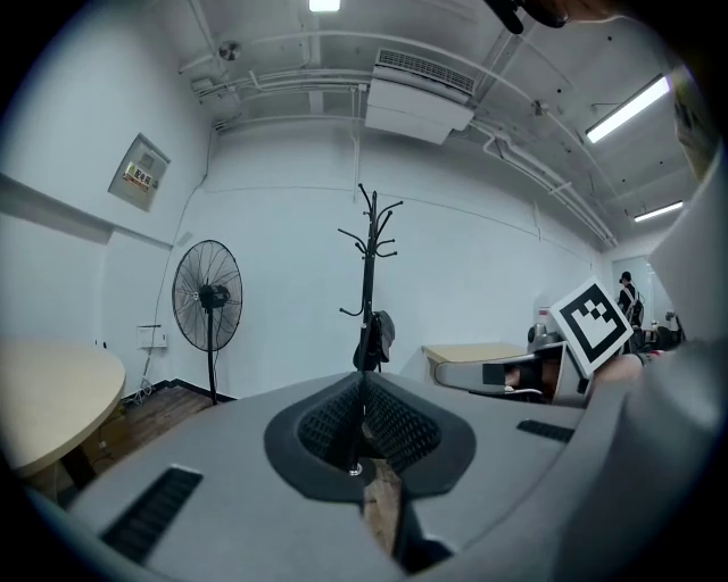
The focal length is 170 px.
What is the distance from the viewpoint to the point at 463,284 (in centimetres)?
162.3

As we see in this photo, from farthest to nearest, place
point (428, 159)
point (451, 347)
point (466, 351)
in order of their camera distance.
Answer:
point (428, 159)
point (451, 347)
point (466, 351)

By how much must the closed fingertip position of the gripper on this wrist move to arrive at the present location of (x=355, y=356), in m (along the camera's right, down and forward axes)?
(-0.052, 0.329, 0.804)

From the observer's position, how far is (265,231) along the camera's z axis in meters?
1.439

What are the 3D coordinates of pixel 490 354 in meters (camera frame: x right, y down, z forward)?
(1.058, 0.555, 1.188)

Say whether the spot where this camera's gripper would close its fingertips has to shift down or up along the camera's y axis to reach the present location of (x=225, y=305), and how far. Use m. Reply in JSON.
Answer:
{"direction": "down", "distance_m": 0.082}

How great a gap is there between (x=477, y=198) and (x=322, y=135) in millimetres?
1978

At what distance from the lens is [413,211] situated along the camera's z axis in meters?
1.624

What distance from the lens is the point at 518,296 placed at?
1.713 m

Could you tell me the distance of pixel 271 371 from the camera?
52.98 inches

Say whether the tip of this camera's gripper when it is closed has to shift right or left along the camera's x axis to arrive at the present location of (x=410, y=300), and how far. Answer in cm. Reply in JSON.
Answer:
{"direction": "right", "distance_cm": 42.0}

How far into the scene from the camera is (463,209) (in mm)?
1703

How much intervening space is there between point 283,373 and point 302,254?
3.544ft

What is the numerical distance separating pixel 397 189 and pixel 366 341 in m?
1.547

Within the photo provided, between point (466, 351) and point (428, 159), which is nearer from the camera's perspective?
point (466, 351)

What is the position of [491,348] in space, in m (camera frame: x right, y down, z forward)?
(1.227, 0.584, 1.373)

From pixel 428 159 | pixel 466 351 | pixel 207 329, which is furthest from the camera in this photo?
pixel 428 159

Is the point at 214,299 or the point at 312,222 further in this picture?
the point at 312,222

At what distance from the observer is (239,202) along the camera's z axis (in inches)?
55.94

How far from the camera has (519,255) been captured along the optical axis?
1.765m

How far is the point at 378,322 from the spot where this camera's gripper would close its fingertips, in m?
0.821

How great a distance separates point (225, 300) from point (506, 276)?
2.825 meters

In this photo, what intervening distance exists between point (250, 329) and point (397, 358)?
4.423 ft

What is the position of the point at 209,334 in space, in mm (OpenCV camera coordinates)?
(-1163, 360, 1027)

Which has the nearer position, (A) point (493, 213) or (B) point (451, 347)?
(B) point (451, 347)

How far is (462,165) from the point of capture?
176.2 centimetres

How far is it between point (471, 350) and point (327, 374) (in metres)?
1.280
